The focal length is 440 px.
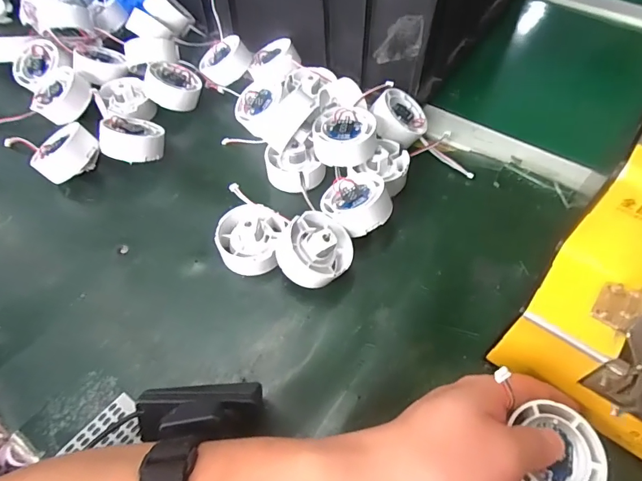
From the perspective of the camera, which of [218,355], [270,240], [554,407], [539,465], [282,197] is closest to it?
[539,465]

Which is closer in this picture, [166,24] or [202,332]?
[202,332]

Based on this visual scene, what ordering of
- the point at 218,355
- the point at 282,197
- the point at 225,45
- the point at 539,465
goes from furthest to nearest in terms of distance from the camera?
1. the point at 225,45
2. the point at 282,197
3. the point at 218,355
4. the point at 539,465

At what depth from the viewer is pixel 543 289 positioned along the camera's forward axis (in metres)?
0.248

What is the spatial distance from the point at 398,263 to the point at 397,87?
189mm

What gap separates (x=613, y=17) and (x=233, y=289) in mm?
613

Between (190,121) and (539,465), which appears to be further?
(190,121)

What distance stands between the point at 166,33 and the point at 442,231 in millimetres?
374

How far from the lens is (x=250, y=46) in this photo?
1.689ft

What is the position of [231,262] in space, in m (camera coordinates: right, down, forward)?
(-0.070, 0.017, 0.342)

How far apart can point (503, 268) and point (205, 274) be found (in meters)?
0.237

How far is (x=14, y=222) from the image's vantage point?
0.387m

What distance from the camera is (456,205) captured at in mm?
381

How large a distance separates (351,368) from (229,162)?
25.1cm

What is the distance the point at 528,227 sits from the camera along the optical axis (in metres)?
0.359

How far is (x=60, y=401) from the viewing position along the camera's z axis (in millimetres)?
292

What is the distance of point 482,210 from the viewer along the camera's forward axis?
1.229 ft

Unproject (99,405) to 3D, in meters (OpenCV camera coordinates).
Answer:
(-0.147, 0.110, 0.290)

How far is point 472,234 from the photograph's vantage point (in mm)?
359

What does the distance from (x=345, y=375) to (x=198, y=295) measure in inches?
5.27

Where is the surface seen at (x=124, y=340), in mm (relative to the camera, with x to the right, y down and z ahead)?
(-145, 73, 320)

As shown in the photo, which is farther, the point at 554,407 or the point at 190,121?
the point at 190,121

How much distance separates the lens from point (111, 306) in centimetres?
33.6
